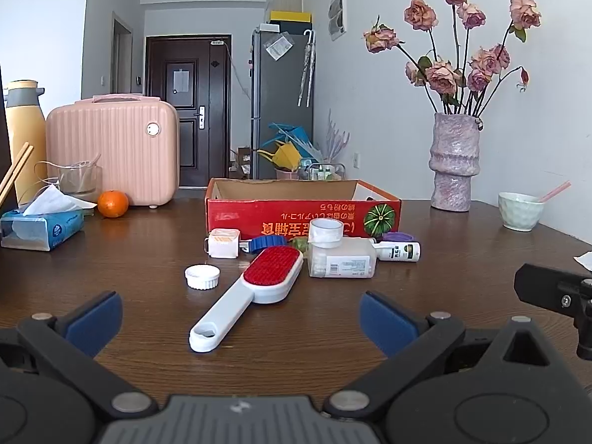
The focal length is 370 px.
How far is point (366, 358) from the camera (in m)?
0.289
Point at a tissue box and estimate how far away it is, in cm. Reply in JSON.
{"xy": [42, 223], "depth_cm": 51.3}
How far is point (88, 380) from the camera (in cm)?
6.4
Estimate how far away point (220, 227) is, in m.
0.587
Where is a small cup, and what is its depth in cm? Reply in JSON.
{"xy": [520, 211], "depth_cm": 62.5}
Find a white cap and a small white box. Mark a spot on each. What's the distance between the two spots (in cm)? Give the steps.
White cap: at (202, 276), depth ≈ 43.0 cm
Small white box: at (222, 242), depth ≈ 52.4 cm
Offset in the image plane ≈ 3.5 cm
Depth offset = 52.4 - 43.0 = 9.4 cm
Straight-line distance = sqrt(offset in the image plane^2 + depth offset^2) = sqrt(3.5^2 + 9.4^2) = 10.0 cm
